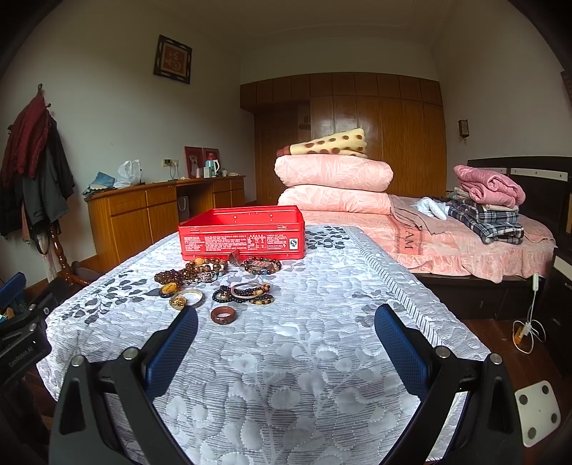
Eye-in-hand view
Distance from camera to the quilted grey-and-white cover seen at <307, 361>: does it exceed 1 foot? No.
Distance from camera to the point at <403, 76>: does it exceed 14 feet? No.
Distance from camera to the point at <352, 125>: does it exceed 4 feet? Yes.
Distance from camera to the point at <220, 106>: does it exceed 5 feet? Yes.
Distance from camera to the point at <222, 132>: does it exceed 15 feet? No.
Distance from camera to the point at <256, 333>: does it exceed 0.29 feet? Yes.
